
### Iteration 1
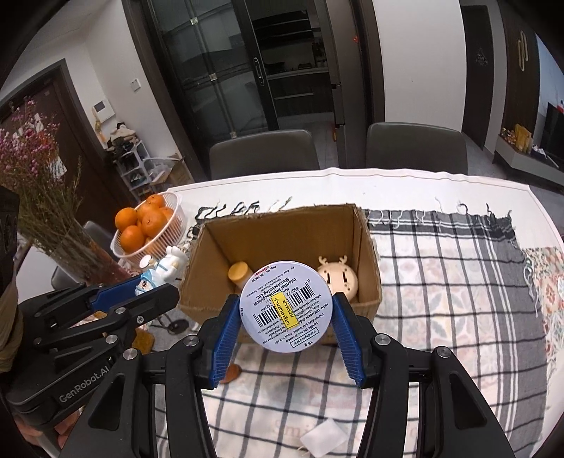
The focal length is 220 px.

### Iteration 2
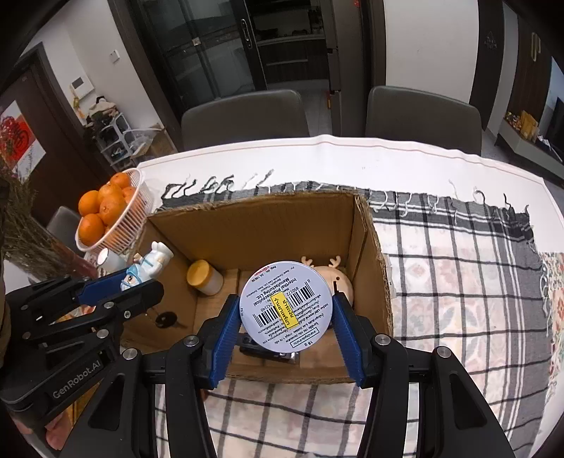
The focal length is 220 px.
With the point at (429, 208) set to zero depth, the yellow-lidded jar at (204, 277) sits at -55mm.
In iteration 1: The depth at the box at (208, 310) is 221mm.
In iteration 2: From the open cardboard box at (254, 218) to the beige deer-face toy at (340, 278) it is 120mm.
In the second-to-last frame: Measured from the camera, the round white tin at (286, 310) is 105mm away.
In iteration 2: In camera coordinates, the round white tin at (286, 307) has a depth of 106mm.
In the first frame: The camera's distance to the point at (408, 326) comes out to 293mm.
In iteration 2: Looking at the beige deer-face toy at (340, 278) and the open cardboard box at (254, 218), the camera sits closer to the open cardboard box.
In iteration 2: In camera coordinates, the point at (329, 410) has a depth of 203mm.
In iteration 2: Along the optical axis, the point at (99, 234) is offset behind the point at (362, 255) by 145mm.
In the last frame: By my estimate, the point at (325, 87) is 2361mm from the camera.
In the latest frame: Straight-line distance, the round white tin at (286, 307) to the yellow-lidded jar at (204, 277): 196mm.
